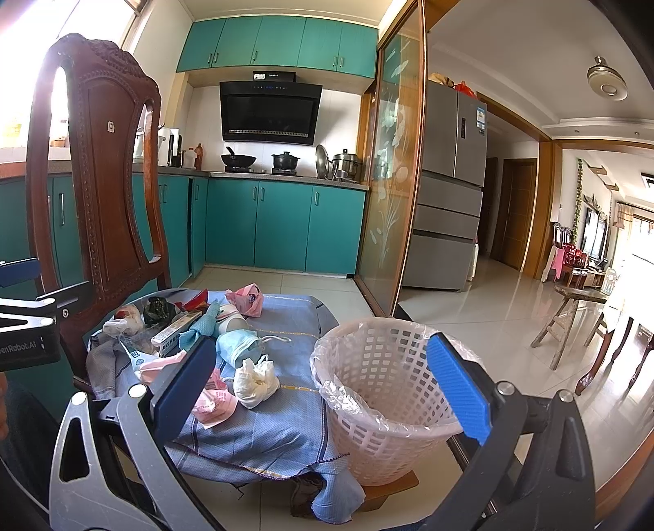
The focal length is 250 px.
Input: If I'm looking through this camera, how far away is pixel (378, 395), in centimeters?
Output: 47 cm.
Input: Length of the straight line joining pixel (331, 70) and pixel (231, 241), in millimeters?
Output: 1690 mm.
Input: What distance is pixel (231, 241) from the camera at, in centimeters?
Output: 193 cm.
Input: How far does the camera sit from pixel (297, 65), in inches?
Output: 64 in.
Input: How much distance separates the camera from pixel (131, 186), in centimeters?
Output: 41 cm.
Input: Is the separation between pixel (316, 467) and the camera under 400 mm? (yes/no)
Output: Yes.
